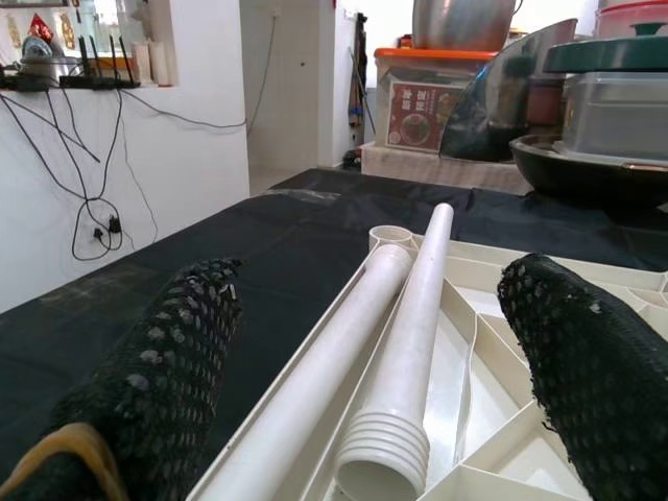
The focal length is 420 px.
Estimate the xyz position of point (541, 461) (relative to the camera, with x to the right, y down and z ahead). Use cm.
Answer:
(12.3, 12.7, 25.4)

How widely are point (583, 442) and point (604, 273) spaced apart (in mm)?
439

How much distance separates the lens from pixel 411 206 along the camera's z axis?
29.18 inches

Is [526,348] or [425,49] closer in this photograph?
[526,348]

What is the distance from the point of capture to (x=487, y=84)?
111.3 cm

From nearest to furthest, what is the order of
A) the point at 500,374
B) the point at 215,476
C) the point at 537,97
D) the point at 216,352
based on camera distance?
the point at 216,352, the point at 215,476, the point at 500,374, the point at 537,97

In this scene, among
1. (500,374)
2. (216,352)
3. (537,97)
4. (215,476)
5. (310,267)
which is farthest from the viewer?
(537,97)

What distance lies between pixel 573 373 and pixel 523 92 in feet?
4.00

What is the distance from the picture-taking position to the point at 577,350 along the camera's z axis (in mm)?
74

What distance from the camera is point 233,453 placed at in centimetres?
21.2

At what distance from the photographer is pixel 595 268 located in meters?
0.45

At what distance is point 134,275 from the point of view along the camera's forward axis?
48.5cm

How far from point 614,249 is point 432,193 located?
1.107ft

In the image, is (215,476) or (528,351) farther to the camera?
(215,476)

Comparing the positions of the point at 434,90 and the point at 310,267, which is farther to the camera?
the point at 434,90

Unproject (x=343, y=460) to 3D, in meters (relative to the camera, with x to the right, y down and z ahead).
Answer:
(0.005, 0.108, 0.217)

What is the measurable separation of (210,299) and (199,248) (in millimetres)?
492

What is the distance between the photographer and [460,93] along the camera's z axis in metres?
1.15

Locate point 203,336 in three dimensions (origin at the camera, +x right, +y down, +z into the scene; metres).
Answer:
(-0.024, 0.016, 0.079)

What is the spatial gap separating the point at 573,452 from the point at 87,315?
437 millimetres

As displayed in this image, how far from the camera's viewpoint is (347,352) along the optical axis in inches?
11.79

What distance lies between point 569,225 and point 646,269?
0.524 feet

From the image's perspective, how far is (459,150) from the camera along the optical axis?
117.8 cm
